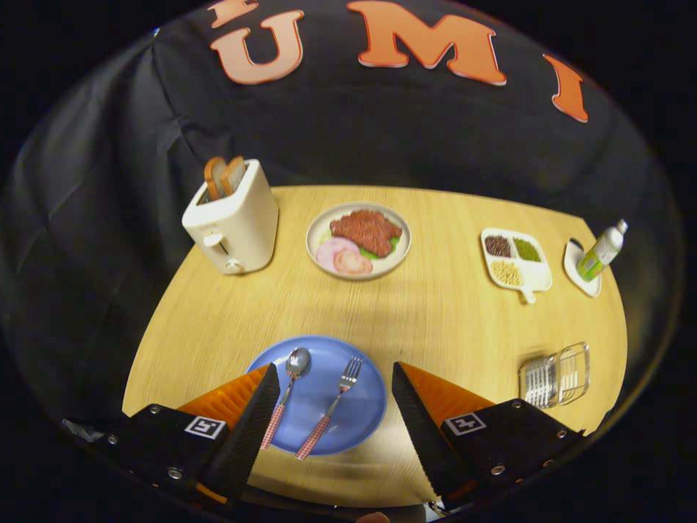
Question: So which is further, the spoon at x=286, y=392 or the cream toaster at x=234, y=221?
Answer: The cream toaster is further.

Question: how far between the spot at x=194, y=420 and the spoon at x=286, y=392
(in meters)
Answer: Estimated: 0.262 m.

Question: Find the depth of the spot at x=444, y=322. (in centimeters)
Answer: Roughly 34.4 cm.

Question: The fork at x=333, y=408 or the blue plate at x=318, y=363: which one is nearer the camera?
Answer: That's the fork.

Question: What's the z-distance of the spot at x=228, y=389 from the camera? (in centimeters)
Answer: 9.8 cm.

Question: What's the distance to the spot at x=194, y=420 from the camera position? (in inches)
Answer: 2.2 in, roughly.

